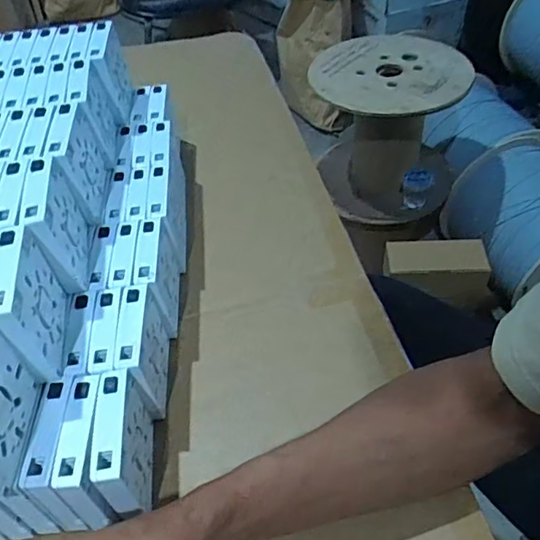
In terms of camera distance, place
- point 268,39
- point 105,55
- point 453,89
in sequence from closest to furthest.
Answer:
point 105,55, point 453,89, point 268,39

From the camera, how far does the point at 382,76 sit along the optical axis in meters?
1.17

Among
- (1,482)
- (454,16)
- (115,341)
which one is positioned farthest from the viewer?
(454,16)

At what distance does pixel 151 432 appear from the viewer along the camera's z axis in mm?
471

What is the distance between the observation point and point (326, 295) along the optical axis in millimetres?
550

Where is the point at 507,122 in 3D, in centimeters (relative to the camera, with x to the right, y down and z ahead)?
(63.1, -39.1, 143.7)

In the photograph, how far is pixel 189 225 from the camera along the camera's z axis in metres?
0.64

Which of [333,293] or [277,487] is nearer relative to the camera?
[277,487]

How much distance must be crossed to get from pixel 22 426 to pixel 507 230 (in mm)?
1126

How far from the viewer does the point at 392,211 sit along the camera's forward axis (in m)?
1.27

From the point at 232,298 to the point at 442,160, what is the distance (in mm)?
992

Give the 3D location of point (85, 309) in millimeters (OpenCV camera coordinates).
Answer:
(-157, 33, 459)

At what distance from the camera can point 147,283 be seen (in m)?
0.48

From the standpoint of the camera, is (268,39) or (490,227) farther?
(268,39)

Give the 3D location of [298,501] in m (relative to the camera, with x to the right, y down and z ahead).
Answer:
(0.019, 0.153, 0.357)

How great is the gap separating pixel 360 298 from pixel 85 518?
1.013ft

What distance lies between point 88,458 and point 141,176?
0.31 meters

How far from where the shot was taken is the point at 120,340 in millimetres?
433

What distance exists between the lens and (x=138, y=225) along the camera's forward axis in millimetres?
523

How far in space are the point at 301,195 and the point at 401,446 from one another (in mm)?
377

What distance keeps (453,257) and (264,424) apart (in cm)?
82.0

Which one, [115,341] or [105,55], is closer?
[115,341]

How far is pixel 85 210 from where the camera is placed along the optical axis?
0.51m
